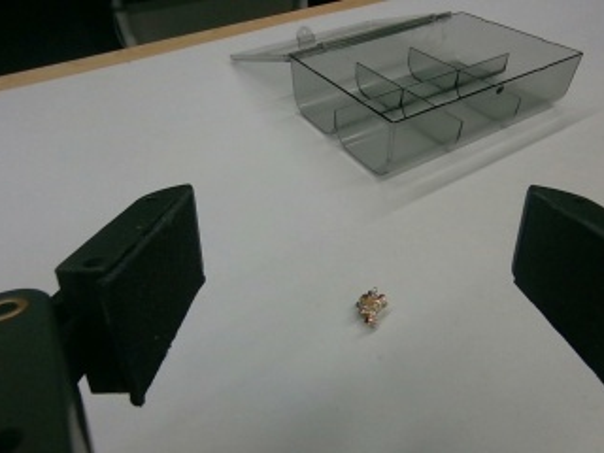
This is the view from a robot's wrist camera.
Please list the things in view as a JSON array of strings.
["transparent grey compartment box with open lid", "small shiny gold-coloured object", "white table", "dark gripper jaws"]
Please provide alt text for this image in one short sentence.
Two dark gripper jaws frame a small shiny gold-coloured object on a white table, with an open transparent compartment box behind it.
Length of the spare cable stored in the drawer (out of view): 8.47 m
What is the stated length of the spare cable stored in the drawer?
8.47 m
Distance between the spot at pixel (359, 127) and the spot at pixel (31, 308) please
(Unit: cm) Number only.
22.7
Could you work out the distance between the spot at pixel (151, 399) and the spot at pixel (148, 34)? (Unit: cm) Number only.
179.8
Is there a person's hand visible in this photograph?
No, there is not.
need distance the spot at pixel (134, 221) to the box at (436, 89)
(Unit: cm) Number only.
31.1
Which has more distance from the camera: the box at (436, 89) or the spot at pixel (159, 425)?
box at (436, 89)
